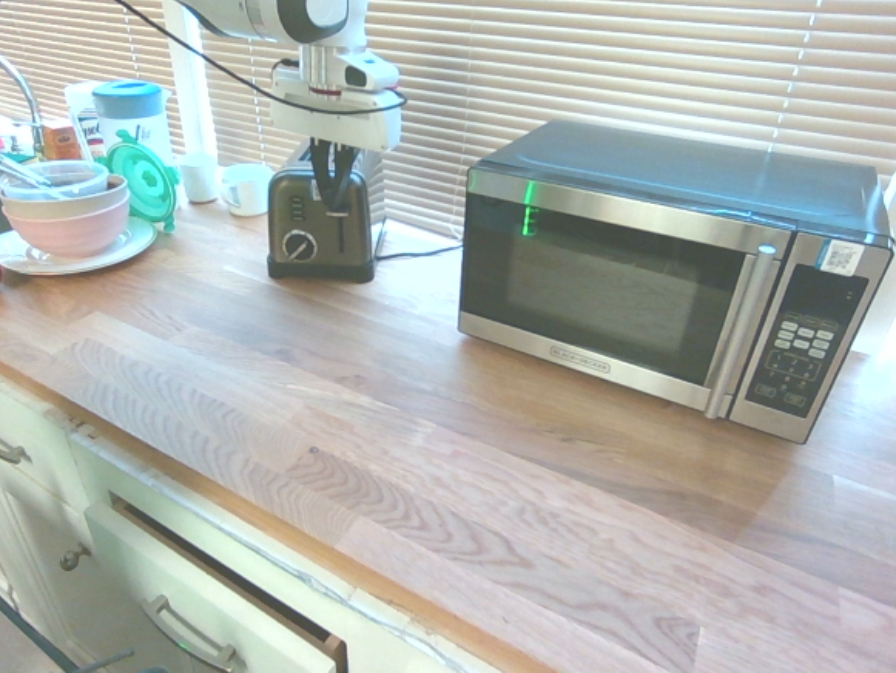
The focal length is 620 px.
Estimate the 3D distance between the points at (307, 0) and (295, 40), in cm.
4.7
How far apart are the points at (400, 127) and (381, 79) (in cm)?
6.8
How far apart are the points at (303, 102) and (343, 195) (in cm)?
13.4
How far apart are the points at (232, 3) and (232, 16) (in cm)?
1.5
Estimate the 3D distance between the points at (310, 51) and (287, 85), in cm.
8.5
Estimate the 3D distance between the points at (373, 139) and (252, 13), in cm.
20.5
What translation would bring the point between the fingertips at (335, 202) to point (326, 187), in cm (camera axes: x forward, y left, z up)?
-1.1, 1.2, 2.0
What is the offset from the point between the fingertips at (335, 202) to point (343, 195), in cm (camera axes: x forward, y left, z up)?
-2.7, -1.4, 0.6
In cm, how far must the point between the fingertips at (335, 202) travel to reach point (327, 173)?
4.4
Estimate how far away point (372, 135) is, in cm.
79.0
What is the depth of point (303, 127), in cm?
84.4
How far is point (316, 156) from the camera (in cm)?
86.1
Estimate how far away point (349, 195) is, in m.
0.88
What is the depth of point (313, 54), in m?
0.76
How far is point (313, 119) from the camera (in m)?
0.83
